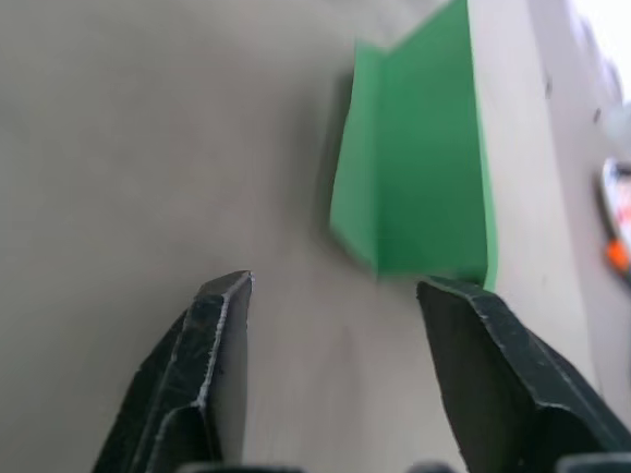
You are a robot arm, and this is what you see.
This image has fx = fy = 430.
Point (327,267) is less than 8 centimetres from camera, true? (Y/N)
N

Which is closer: point (492,331), point (118,51)?
Point (492,331)

Now determine: point (364,209) or point (146,367), which is farther from the camera?
Point (364,209)

What's the camera's distance to point (377,62)?
Roughly 17 centimetres

How far away does point (64,262) sit from the point where this was shot?
Roughly 8 centimetres

Calculate the distance from point (492,331) to point (118,51).
Roughly 9 centimetres

